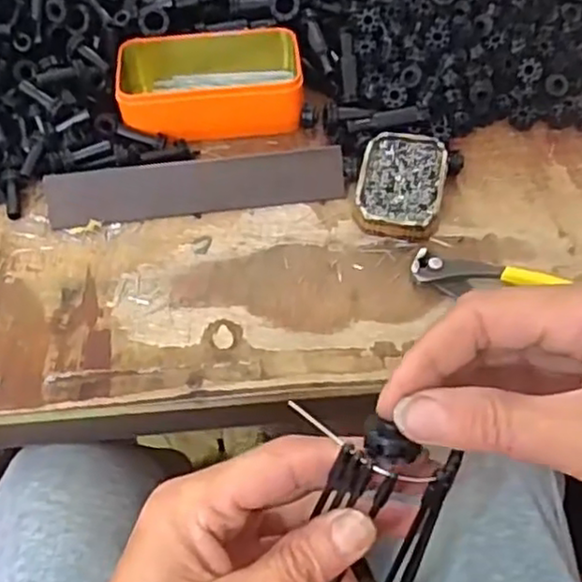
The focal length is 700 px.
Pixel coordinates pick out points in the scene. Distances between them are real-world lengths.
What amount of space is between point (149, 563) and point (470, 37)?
480 mm

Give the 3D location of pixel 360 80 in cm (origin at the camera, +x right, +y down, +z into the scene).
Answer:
(5.6, -16.9, 56.2)

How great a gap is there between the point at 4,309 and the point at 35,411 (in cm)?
8.4

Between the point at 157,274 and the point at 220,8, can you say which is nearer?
the point at 157,274

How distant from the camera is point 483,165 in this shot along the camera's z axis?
537mm

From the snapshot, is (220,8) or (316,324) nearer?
(316,324)

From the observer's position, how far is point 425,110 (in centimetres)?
54.6

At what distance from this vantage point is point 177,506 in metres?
0.238

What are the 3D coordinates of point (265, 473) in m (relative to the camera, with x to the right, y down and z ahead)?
(-0.009, 0.062, 0.239)

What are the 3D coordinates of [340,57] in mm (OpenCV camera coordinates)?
(41, -190, 572)

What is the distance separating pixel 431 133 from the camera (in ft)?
1.779

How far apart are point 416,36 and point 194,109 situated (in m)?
0.189

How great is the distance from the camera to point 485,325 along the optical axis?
22.7 cm

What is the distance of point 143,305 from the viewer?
48.1 cm

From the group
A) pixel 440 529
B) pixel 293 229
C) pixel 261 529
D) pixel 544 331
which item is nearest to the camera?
pixel 544 331

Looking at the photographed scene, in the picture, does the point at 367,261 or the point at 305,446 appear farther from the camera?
the point at 367,261

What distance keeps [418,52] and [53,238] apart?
0.316 meters

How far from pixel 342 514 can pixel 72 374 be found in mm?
263

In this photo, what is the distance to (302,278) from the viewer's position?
1.603 feet

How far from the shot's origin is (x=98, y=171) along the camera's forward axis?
20.64 inches

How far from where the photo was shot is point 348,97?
1.829 feet

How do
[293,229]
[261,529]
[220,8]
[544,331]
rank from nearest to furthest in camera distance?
[544,331]
[261,529]
[293,229]
[220,8]

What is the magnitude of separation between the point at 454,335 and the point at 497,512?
0.258 meters
